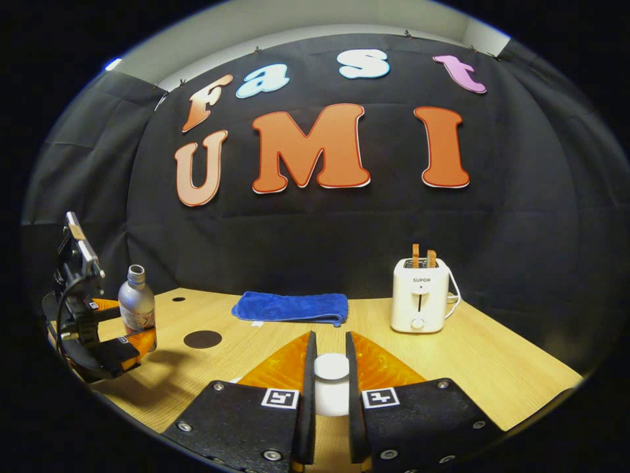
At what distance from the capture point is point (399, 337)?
0.378m

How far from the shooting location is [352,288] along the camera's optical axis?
63.7cm

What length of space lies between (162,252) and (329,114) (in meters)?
0.948

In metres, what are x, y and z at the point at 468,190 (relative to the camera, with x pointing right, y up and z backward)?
(0.445, 0.159, -0.481)

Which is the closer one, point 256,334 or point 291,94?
point 256,334

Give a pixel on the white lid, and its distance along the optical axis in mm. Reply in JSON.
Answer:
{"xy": [331, 367], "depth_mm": 98}

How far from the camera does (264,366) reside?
3.73 inches

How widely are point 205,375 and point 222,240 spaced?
0.544 metres

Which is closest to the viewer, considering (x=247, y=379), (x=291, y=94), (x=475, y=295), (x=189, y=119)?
(x=247, y=379)

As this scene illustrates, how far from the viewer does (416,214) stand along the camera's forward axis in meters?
0.550

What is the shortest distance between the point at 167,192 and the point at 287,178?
59.8 cm

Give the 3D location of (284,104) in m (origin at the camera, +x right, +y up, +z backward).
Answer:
(-0.118, 0.535, -0.610)

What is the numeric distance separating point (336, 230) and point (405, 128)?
1.373ft

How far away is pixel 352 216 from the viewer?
601 millimetres

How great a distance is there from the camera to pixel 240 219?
2.261 feet

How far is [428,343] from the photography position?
32.5 centimetres

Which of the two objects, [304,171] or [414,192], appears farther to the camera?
[304,171]

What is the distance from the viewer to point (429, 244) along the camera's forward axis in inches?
21.79
